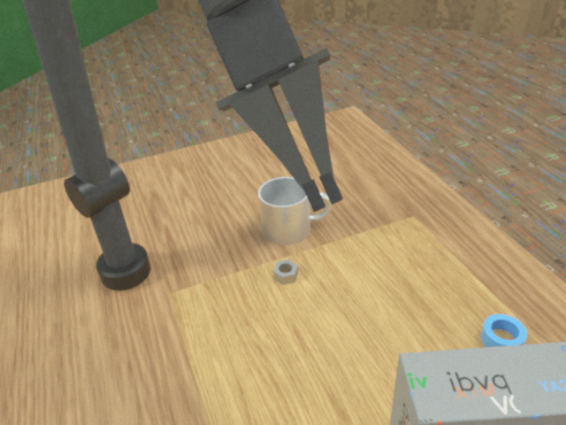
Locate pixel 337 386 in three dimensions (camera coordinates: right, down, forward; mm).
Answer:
(64, 206, 609)

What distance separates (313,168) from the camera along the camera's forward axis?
98.4 centimetres

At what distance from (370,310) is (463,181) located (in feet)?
5.331

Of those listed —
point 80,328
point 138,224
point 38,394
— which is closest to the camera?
point 38,394

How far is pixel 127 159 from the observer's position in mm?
2465

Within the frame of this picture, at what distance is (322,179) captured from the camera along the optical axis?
37.7cm

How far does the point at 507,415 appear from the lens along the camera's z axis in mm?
351

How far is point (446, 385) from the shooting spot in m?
0.371

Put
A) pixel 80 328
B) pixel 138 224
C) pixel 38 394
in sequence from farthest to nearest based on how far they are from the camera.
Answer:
pixel 138 224
pixel 80 328
pixel 38 394

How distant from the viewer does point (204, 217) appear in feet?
2.896

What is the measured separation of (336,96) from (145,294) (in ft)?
7.584

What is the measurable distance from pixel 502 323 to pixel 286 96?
0.457 m

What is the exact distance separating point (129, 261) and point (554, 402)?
1.866 feet

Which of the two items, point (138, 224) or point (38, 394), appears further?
point (138, 224)

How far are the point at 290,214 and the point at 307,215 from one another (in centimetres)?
3.8

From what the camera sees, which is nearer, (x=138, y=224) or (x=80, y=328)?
(x=80, y=328)

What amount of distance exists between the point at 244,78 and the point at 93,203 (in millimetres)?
368

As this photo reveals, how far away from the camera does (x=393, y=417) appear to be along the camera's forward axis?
1.427ft

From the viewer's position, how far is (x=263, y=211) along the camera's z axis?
79.4cm

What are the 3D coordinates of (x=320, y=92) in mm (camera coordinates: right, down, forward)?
(27, -85, 365)

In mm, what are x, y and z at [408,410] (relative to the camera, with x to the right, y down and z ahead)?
(92, 145, 380)

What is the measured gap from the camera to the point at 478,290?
716 millimetres
